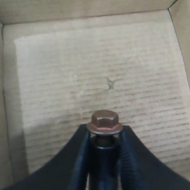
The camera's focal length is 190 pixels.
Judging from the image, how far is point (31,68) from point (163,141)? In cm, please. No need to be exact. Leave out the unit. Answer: 11
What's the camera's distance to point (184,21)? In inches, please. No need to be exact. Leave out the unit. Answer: 6
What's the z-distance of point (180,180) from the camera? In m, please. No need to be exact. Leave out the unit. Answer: 0.07
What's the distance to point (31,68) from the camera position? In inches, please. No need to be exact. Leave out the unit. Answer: 6
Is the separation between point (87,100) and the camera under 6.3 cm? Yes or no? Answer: no
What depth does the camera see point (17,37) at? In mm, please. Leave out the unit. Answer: 148
